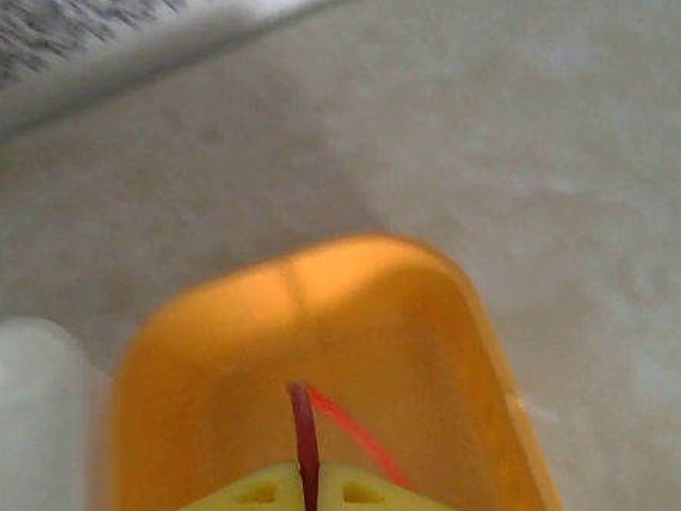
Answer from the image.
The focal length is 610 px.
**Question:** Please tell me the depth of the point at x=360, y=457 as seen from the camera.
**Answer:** The point at x=360, y=457 sits about 27.8 centimetres away.

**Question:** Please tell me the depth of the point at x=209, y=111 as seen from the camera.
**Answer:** The point at x=209, y=111 sits about 42.8 centimetres away.

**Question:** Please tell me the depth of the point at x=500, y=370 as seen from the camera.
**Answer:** The point at x=500, y=370 sits about 22.0 centimetres away.

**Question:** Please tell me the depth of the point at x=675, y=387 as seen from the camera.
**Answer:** The point at x=675, y=387 sits about 26.5 centimetres away.

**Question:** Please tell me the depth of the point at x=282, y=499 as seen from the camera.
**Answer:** The point at x=282, y=499 sits about 7.7 centimetres away.

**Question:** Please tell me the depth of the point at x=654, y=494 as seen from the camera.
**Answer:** The point at x=654, y=494 sits about 24.7 centimetres away.

